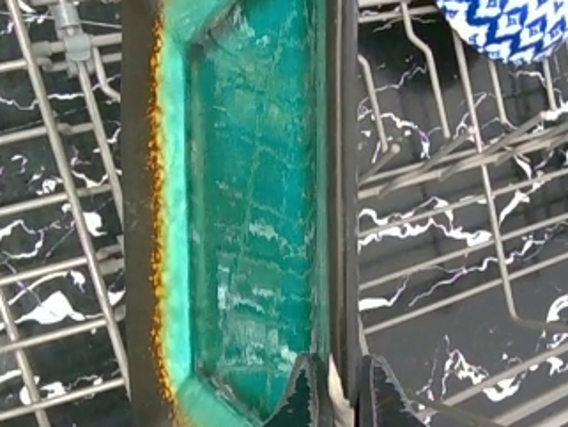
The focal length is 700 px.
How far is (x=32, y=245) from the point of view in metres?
0.361

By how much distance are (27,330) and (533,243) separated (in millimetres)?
334

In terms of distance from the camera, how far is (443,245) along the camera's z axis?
0.453 meters

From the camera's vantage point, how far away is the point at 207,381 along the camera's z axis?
0.796 feet

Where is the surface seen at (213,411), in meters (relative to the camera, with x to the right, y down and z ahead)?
(-0.023, 0.065, 0.225)

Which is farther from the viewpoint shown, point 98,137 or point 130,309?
point 98,137

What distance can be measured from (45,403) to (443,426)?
0.258 meters

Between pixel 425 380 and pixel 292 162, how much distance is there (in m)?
0.324

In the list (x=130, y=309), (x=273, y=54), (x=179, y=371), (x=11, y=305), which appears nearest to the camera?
(x=273, y=54)

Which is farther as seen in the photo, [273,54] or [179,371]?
[179,371]

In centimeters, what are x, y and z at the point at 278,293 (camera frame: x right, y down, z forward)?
(-0.1, 2.0, 17.2)

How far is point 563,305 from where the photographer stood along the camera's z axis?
0.493 metres

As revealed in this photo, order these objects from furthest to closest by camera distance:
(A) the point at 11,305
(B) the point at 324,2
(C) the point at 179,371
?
(A) the point at 11,305 → (C) the point at 179,371 → (B) the point at 324,2

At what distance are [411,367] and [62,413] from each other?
21.3 centimetres

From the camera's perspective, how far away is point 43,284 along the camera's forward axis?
1.190 ft

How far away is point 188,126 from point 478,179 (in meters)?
0.268

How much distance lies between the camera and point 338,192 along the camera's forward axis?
0.114 metres

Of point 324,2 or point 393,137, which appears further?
point 393,137

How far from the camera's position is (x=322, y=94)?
11.5cm

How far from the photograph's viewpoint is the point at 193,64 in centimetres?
24.6

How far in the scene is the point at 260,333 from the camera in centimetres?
18.6

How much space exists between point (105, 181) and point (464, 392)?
268 millimetres

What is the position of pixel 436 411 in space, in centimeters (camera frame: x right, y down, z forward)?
(10.1, 13.2, 44.5)
